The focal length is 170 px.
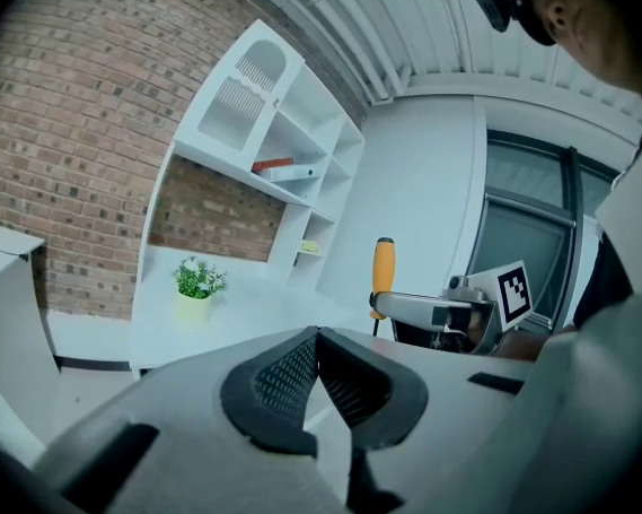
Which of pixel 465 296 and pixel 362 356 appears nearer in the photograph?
pixel 362 356

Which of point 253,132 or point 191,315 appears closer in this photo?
point 191,315

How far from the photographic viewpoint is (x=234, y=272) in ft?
2.907

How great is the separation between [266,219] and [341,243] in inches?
25.45

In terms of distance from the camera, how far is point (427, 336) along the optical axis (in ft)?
0.582

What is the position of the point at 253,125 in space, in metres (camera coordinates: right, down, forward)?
(-0.262, -0.505, 0.525)

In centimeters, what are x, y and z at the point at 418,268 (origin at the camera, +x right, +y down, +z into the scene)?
(65.4, 8.4, 107.1)

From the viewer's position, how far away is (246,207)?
94.7cm

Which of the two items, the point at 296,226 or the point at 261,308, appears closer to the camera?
the point at 261,308

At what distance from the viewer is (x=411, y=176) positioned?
114.4cm

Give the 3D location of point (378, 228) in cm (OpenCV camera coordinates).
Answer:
(44.0, -21.2, 125.6)

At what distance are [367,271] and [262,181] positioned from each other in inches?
37.78

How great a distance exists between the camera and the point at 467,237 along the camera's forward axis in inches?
35.53

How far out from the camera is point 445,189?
1001 mm

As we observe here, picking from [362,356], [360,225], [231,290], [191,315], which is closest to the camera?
[362,356]

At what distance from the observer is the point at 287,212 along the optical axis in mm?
1040

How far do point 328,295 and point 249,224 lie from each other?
0.847 m

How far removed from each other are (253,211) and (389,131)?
139.7 centimetres

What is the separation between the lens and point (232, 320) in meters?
0.533

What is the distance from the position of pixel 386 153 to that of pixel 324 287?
1.293 metres

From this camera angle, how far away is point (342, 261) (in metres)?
1.397

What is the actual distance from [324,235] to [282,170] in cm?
56.9

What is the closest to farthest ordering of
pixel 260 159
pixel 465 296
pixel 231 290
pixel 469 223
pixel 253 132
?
pixel 465 296 → pixel 253 132 → pixel 231 290 → pixel 260 159 → pixel 469 223
